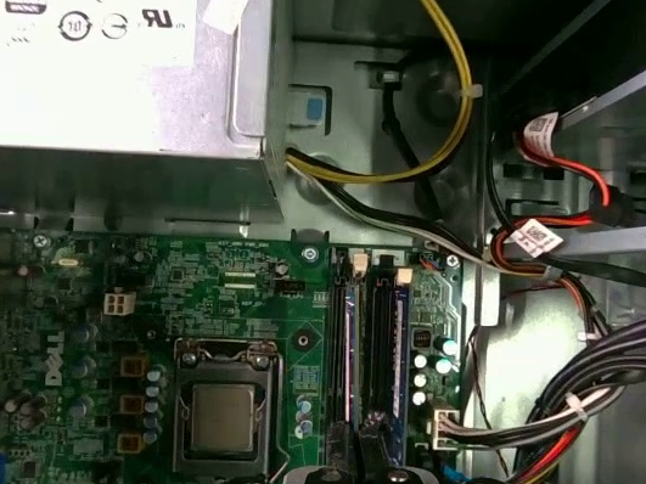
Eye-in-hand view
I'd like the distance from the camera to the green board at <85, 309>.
About 9.3 in.

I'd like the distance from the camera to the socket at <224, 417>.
About 9.1 in.

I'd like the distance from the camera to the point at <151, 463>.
About 9.2 in.

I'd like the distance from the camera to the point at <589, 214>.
About 7.1 in.

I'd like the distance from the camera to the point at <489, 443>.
About 7.9 in.

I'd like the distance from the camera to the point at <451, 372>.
About 9.5 in.

